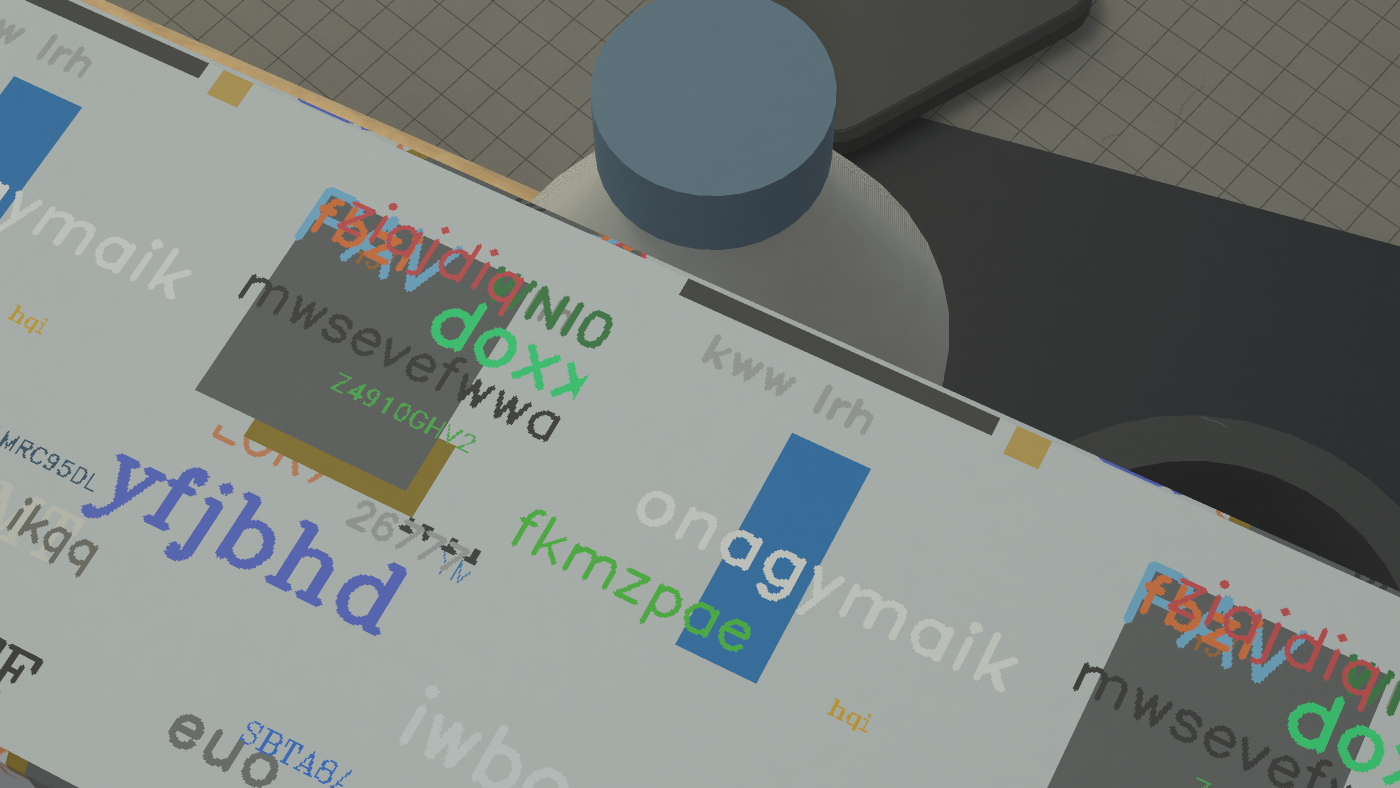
Measured in 3D, the distance from point [1022, 740] to point [117, 266] is 7.9 cm.
Measured in 3D, the distance from point [46, 178] to point [473, 602] is 5.1 cm.
Measured in 3D, the distance from point [793, 714] to point [1358, 476] is 31.9 cm.
The camera sees point [46, 178] at a depth of 20.4 cm.
